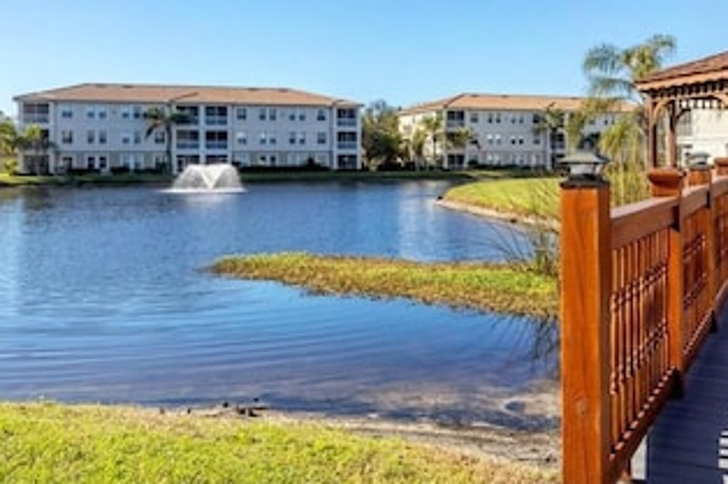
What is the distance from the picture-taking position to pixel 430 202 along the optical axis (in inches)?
1523

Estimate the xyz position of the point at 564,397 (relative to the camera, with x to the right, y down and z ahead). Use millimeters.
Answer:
(767, 585, 3127)

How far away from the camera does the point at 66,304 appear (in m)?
13.9

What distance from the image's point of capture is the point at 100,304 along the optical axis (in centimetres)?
1386

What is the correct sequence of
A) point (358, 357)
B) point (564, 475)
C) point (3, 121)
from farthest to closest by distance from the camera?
point (3, 121)
point (358, 357)
point (564, 475)

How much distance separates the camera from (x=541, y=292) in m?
13.0

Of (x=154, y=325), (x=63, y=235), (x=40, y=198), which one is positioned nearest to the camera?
(x=154, y=325)

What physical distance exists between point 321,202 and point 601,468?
37.0 m

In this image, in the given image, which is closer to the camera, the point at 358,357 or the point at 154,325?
the point at 358,357

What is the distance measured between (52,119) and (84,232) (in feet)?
163

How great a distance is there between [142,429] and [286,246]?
16.2 m

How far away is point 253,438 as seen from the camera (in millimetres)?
5329

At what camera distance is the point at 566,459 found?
10.3 ft

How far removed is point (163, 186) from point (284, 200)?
19223 millimetres

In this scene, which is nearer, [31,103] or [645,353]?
[645,353]

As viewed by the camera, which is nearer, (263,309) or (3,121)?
(263,309)

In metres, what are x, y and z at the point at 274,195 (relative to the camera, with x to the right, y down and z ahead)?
(-5.08, -2.73, 46.00)

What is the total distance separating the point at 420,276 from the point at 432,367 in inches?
241

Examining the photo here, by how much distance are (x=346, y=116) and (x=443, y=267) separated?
63.5 meters

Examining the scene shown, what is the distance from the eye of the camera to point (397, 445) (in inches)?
209

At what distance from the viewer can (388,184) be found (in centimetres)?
6082

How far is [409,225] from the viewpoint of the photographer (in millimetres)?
27098

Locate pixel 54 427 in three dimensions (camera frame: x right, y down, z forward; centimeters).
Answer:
(-207, 123, 558)
